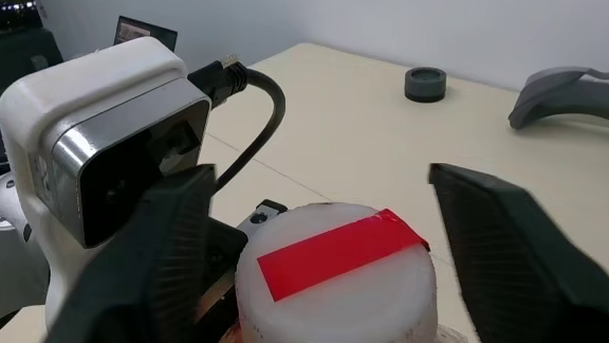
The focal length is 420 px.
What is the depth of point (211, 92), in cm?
13.7
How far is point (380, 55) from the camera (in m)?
0.814
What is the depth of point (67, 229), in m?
0.114
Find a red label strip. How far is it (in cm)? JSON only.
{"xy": [343, 249], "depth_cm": 9.5}
